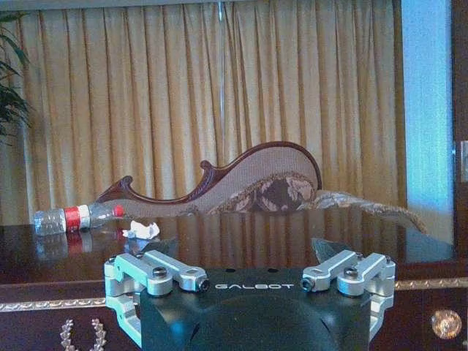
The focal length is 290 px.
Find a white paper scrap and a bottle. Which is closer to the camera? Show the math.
White paper scrap: pixel (139, 230), depth ~ 61.8 cm
Bottle: pixel (54, 221), depth ~ 68.5 cm
Comparison: 61.8 < 68.5
Closer: white paper scrap
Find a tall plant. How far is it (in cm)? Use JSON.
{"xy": [13, 106], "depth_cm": 209.5}
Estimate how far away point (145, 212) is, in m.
1.910
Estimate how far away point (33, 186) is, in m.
2.514
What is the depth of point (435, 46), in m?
1.810
